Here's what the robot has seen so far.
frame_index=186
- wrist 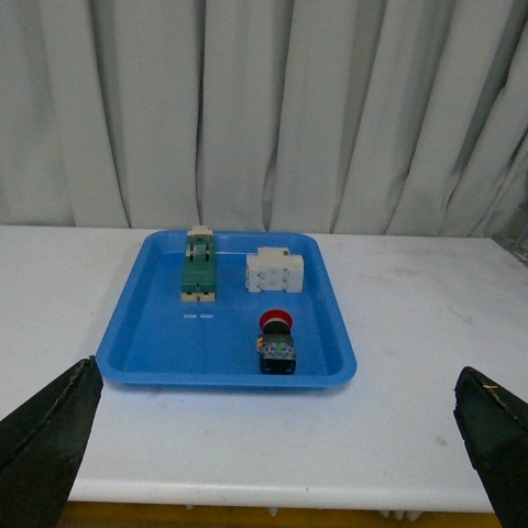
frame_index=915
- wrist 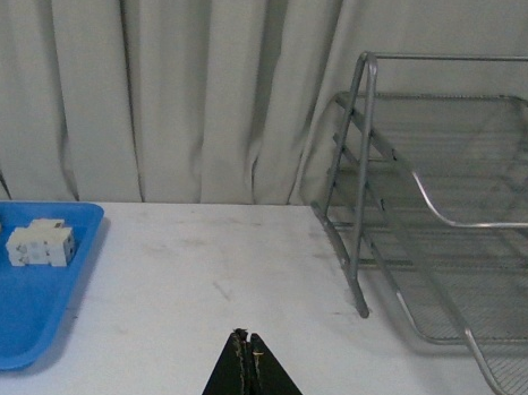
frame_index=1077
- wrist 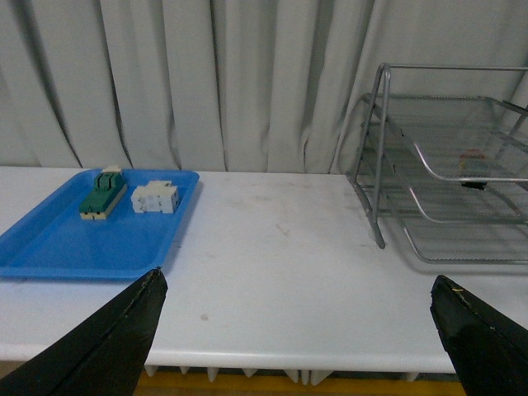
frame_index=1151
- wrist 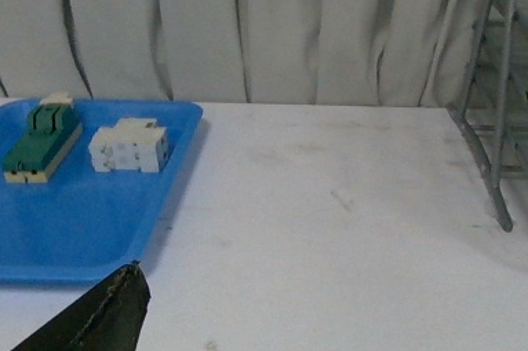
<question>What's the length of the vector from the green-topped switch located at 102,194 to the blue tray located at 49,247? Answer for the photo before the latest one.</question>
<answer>Looks like 13.0 cm.</answer>
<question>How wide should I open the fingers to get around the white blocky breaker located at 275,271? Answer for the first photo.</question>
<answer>roughly 7.6 cm</answer>
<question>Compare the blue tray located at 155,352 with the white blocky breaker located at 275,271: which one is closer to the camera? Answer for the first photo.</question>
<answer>The blue tray, it seems.</answer>
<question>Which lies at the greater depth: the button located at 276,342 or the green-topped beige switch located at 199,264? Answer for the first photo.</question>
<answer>The green-topped beige switch is further.</answer>
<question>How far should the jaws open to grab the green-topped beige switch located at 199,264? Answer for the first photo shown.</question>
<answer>Roughly 4.2 cm.</answer>
